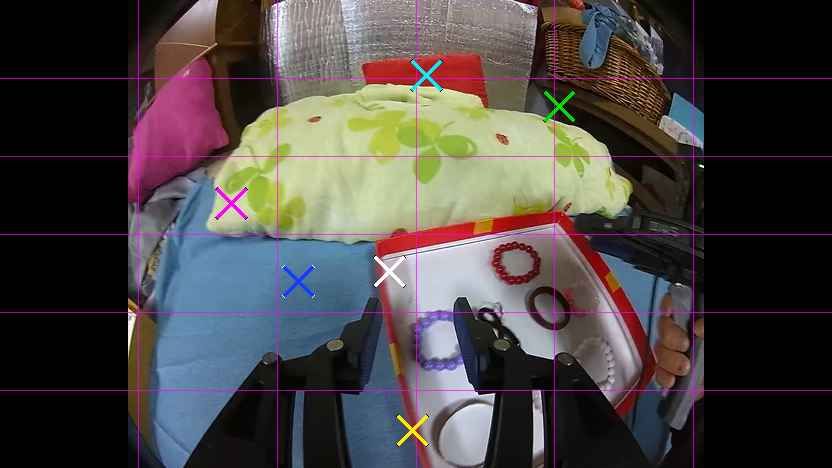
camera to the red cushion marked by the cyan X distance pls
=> approximately 22.1 in
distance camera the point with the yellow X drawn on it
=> approximately 4.3 in
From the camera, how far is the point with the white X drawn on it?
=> approximately 9.2 in
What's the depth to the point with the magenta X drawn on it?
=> approximately 8.1 in
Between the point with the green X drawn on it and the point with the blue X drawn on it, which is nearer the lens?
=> the point with the blue X drawn on it
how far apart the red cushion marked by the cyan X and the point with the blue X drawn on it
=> approximately 27.9 in
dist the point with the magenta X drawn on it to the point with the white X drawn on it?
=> approximately 8.8 in
